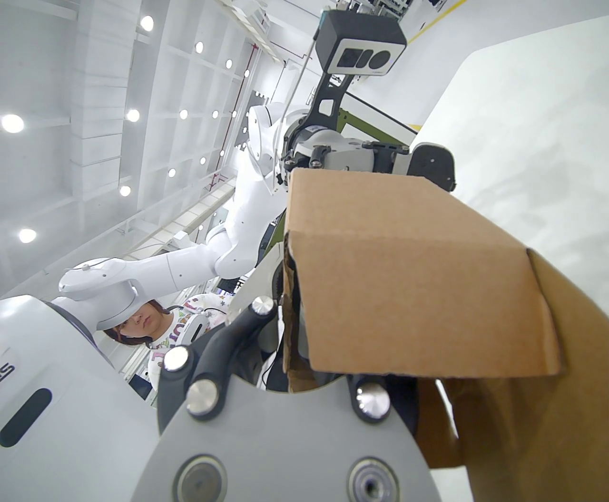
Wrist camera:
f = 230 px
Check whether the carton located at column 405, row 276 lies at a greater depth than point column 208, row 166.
no
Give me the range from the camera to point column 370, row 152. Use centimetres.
about 20.3cm
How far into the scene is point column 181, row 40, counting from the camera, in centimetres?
about 365.5cm
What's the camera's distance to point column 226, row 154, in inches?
about 239.5in
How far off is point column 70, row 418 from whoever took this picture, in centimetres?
about 25.0cm
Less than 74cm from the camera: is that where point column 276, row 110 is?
yes
